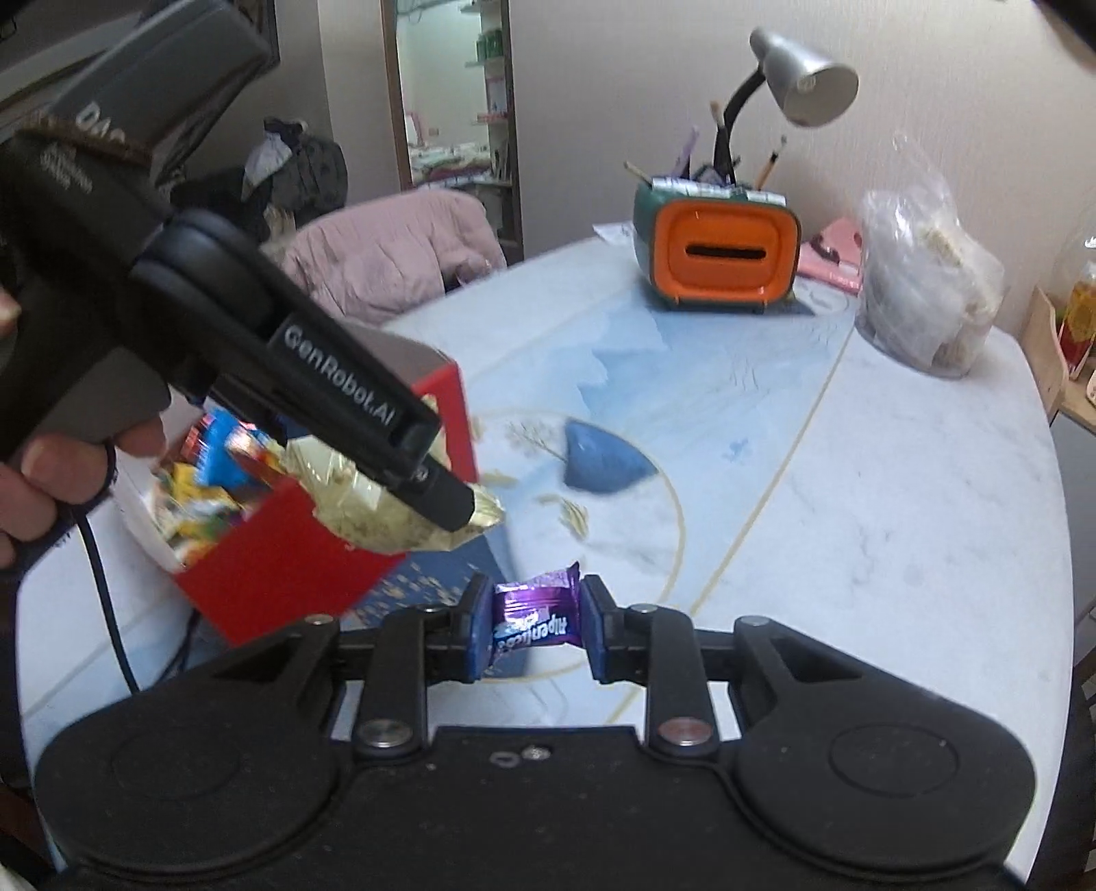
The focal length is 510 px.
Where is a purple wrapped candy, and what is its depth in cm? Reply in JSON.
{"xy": [535, 611], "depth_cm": 13.7}
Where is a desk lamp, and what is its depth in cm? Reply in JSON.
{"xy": [802, 76], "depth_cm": 45.2}
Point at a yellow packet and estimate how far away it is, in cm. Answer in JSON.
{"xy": [384, 521], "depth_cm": 18.0}
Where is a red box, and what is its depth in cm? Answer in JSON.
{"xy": [275, 563], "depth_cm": 23.7}
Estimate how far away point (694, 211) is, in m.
0.499
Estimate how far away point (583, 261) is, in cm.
72.4
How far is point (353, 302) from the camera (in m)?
0.971
